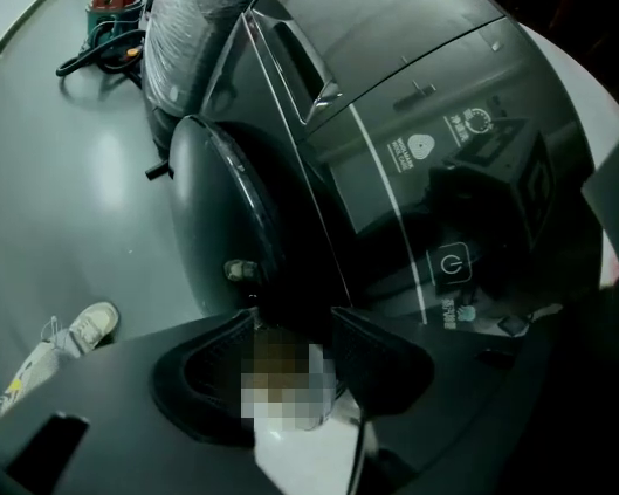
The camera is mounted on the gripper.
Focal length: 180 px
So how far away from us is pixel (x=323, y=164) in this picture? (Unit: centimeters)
9.7
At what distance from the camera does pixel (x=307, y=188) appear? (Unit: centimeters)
11.2
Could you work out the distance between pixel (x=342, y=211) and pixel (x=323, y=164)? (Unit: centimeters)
3.0
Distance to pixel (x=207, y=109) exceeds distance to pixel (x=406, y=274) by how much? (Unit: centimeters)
10.4
